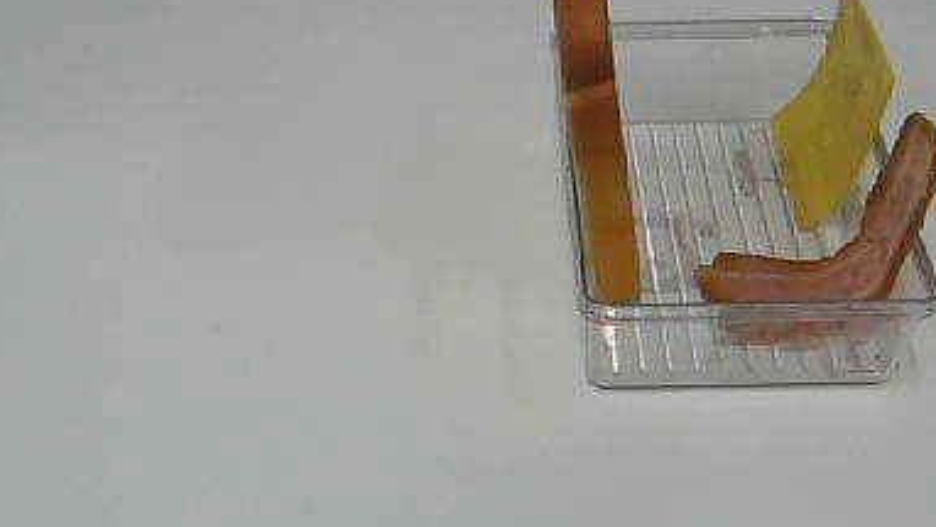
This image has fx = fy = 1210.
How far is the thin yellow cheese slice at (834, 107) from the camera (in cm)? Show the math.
Actual size ≈ 8.3 cm
Edge pixels: (791, 200), (874, 25)
Apparent size = √((874 - 791)² + (200 - 25)²) = 194 px
Distance = focal length · actual size / apparent size = 1210 · 8.3 / 194 = 51.8 cm
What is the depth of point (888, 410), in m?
0.477
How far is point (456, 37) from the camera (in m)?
0.643
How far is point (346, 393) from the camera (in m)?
0.479
